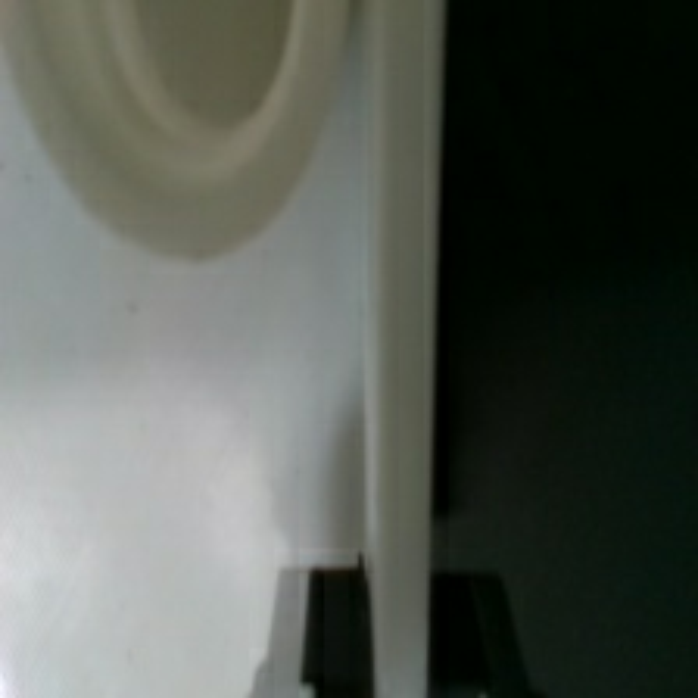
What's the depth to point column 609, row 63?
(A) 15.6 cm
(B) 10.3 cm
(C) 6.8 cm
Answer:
(B) 10.3 cm
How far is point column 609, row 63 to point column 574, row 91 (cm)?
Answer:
0.7 cm
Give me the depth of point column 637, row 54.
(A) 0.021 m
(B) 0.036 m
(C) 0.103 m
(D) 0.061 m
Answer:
(C) 0.103 m
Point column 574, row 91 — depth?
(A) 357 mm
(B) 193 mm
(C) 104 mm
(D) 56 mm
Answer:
(C) 104 mm
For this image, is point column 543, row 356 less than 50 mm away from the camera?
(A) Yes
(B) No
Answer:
(B) No
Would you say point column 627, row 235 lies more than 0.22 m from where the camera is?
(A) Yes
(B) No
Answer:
(B) No
